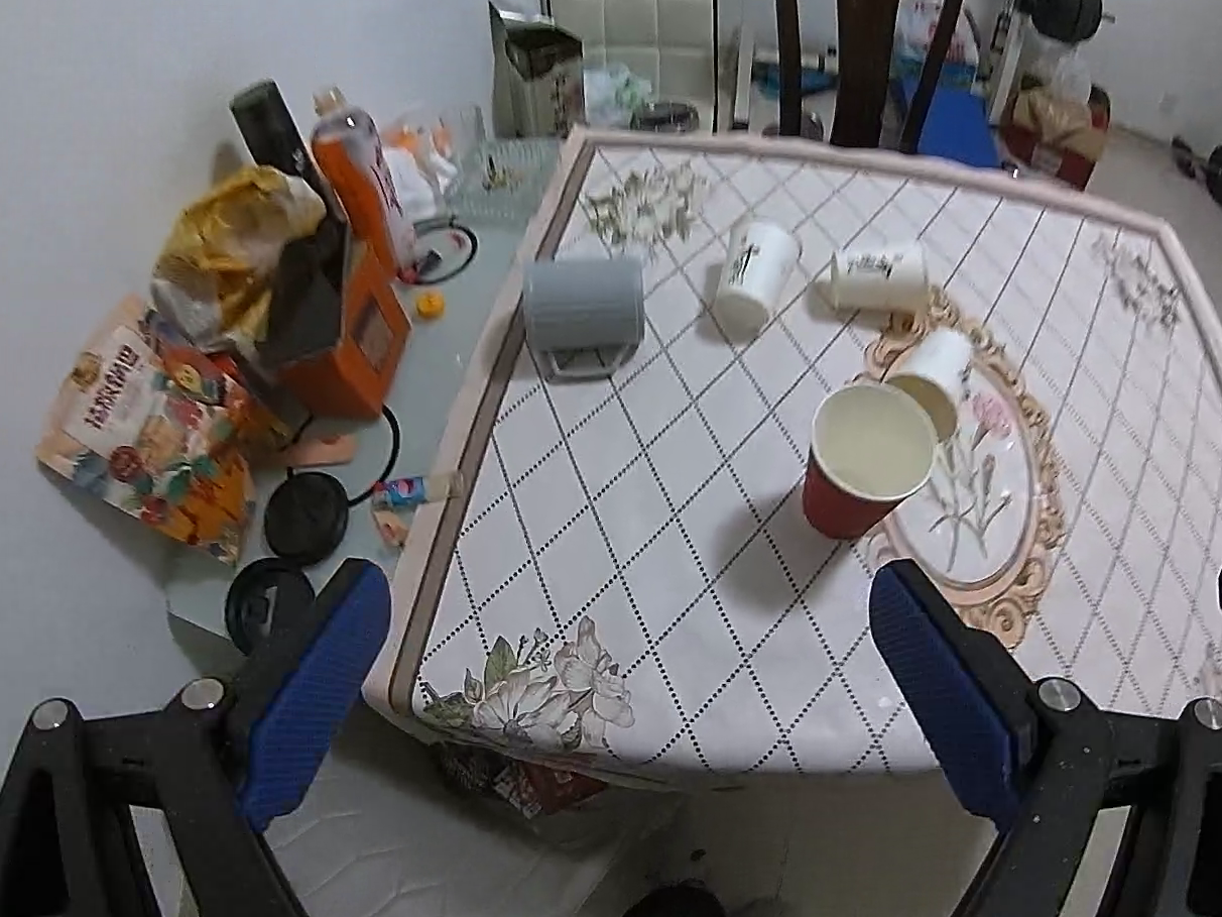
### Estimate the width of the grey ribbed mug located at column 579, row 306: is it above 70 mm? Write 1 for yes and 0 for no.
1

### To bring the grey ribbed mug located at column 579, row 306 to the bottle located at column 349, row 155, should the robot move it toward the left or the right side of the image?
left

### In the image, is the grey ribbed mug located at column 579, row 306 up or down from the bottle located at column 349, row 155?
down

